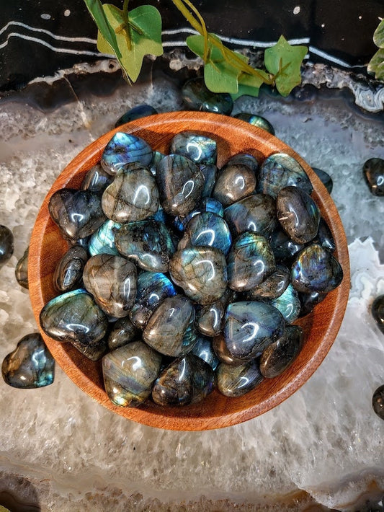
Which of these two is further from the camera: the spot at pixel (109, 61), the green ivy leaf at pixel (134, 36)?
Answer:
spot at pixel (109, 61)
Which of these two is further from the camera: the spot at pixel (328, 371), the blue flash labradorite stone at pixel (76, 322)?
Answer:
spot at pixel (328, 371)
what depth is the dark gray tumbled stone at pixel (130, 373) at
I need it in m. Digits only.
Answer:
0.321
How far would I have to move to get from the dark gray tumbled stone at pixel (130, 373) to the blue flash labradorite stone at pixel (76, 322) in a straight line? I need it in m. Digits only.
Answer:
0.034
